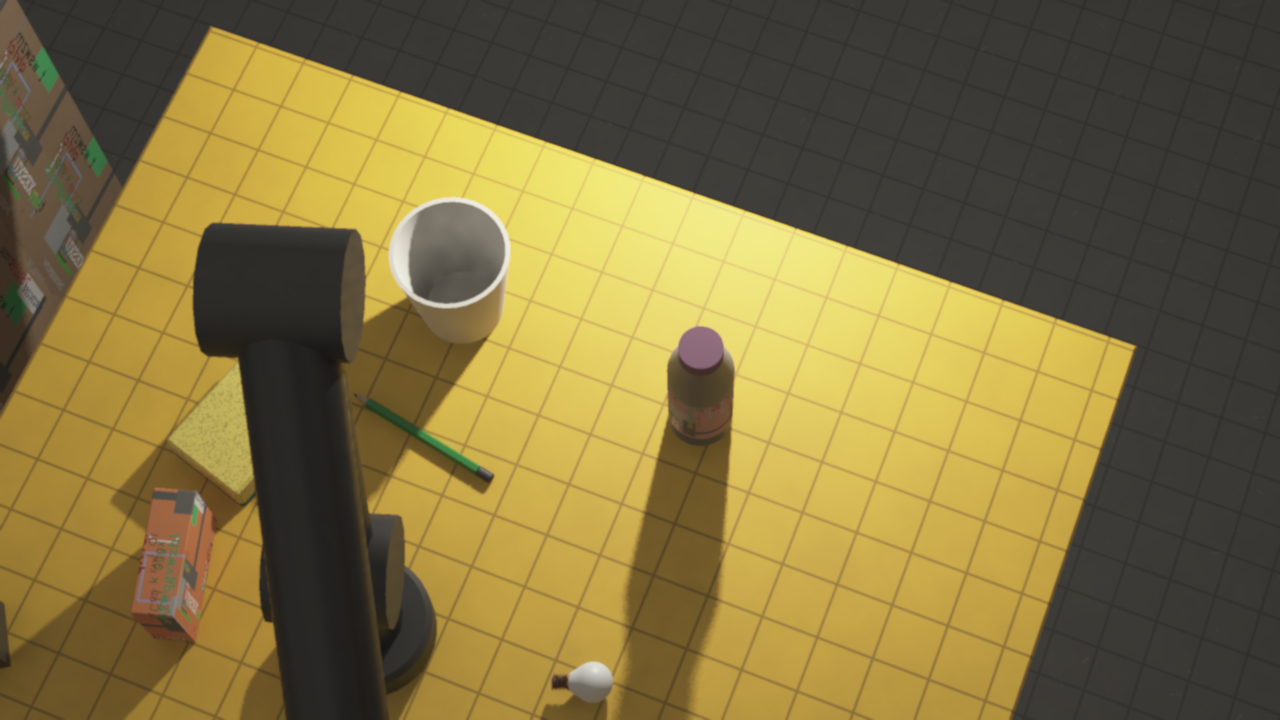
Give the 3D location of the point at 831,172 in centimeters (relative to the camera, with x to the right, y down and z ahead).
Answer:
(21.0, -20.5, 229.6)

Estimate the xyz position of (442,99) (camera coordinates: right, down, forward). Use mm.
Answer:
(-221, -291, 2342)

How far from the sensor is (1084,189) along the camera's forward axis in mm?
2280

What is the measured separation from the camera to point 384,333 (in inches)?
59.32

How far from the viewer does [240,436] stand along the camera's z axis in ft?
4.754

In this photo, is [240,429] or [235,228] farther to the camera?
[240,429]

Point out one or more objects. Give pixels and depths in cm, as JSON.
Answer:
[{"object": "pencil", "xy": [426, 438], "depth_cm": 146.8}, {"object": "bottle", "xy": [700, 387], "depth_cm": 137.7}]

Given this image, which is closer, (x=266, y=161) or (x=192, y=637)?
(x=192, y=637)

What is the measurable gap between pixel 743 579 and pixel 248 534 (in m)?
0.344

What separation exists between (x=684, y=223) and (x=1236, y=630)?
0.876 m

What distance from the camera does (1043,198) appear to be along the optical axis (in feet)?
7.472

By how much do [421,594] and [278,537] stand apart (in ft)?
1.053

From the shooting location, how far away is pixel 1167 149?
7.532 feet

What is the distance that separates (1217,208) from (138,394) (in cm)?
126.4

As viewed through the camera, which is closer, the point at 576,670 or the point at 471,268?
the point at 576,670

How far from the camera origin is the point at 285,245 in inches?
42.30

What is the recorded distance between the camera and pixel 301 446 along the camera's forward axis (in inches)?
42.48

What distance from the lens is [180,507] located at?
139.1cm
